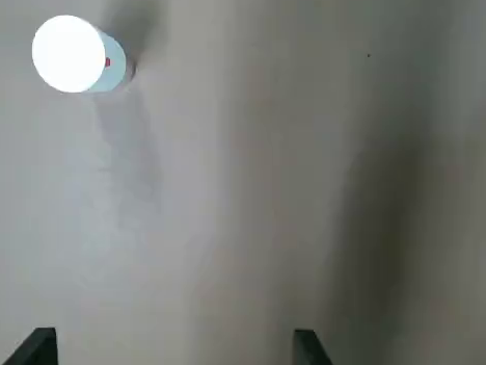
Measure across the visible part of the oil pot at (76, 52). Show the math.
True size ≈ 5.9 cm
Edges: (59, 90), (98, 29)
Apparent size = √((98 - 59)² + (90 - 29)²) = 72 px
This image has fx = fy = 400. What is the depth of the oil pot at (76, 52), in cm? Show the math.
Distance from the camera = focal length × true size / apparent size = 400 × 5.9 / 72 = 32.8 cm
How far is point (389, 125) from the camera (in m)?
0.523
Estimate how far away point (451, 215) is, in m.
0.560
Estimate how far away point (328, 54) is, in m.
0.497
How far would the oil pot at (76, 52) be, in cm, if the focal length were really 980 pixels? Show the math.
Distance from the camera = focal length × true size / apparent size = 980 × 5.9 / 72 = 80.3 cm
